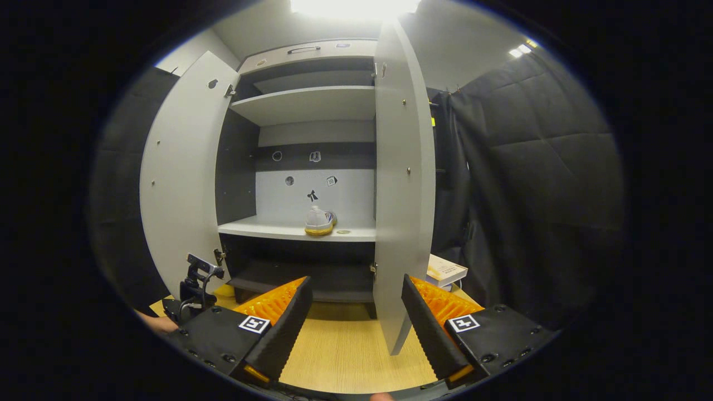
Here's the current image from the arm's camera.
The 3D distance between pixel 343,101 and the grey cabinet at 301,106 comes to 0.144 meters.
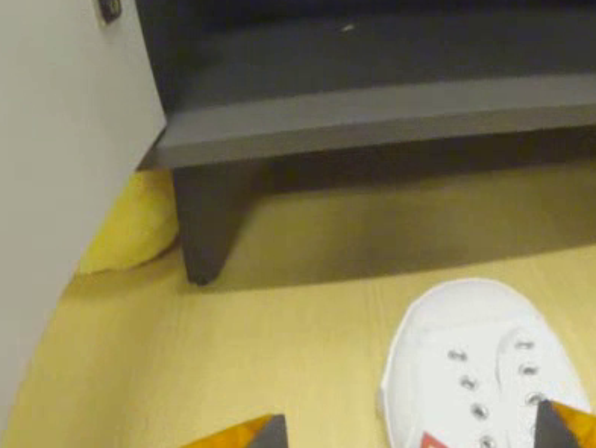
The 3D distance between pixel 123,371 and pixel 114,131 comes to 0.180 meters.
